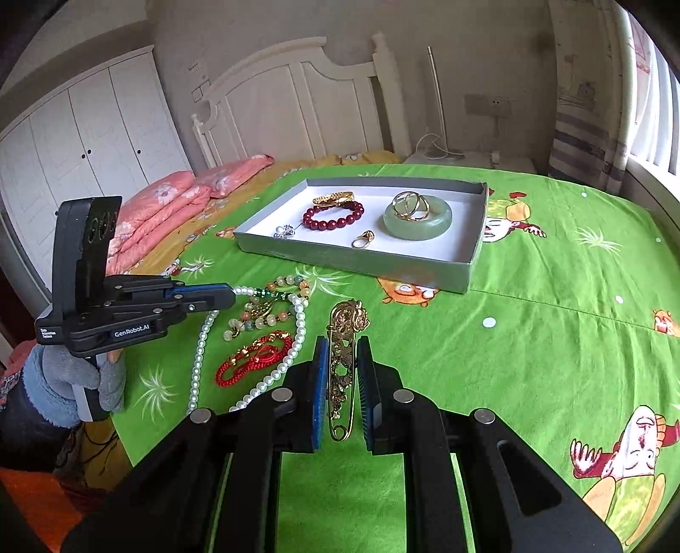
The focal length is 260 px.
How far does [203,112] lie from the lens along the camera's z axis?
1.427m

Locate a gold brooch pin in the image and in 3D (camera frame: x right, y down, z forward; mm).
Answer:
(341,362), at (0, 37, 116)

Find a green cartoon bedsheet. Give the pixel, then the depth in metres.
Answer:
(531, 340), 0.148 metres

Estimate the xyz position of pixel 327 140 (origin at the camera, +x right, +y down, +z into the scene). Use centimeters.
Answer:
(-7.2, -70.3, 117.9)

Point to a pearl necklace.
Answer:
(299,336)

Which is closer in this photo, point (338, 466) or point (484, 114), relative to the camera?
point (338, 466)

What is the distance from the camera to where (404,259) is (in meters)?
0.203

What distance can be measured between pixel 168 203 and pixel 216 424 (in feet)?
4.431

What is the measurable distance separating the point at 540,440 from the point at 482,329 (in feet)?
0.307

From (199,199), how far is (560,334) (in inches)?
57.54

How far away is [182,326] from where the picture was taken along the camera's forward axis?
25.8 cm

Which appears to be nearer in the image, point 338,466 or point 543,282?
point 338,466

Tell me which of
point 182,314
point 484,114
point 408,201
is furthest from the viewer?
point 484,114

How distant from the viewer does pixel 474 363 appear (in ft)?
0.500

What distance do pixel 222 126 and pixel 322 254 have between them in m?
1.738

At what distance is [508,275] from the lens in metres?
0.198

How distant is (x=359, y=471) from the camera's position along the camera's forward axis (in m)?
0.120

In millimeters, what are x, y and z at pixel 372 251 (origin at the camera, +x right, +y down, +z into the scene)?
(25, -24, 216)

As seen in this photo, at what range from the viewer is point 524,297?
17.5 centimetres

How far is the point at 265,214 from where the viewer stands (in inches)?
14.40
